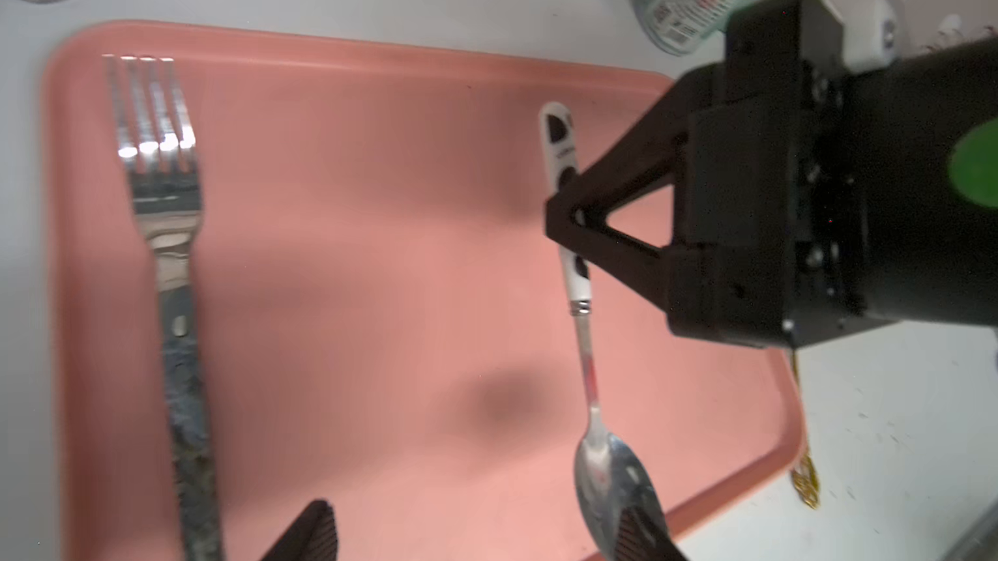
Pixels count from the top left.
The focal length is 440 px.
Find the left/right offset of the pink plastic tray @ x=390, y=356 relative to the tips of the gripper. 0.041m to the left.
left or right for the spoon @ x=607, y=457 Right.
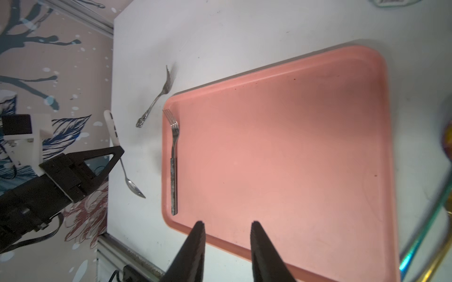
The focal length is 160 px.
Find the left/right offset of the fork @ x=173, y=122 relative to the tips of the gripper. 0.124m to the left.
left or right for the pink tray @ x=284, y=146 Right.
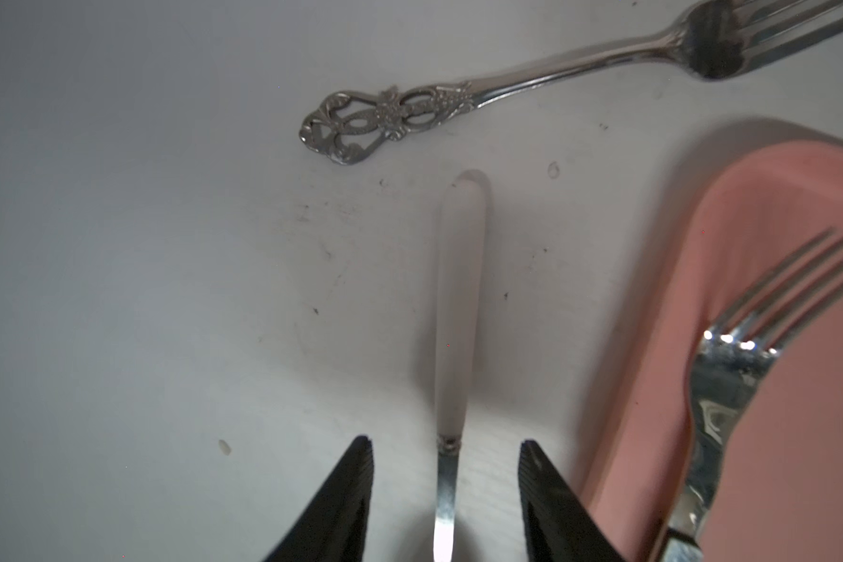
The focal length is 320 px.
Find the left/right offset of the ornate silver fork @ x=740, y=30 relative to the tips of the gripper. 0.103m to the right.
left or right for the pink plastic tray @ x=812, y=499 Right.
